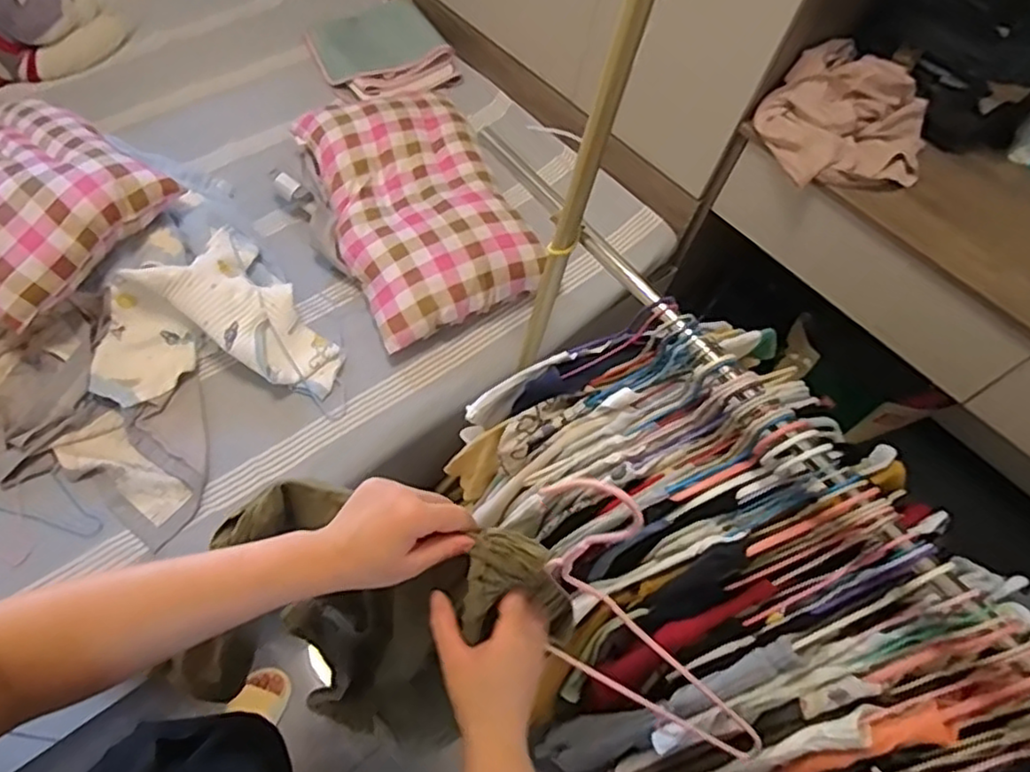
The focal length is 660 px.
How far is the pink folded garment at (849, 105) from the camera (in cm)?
113.2
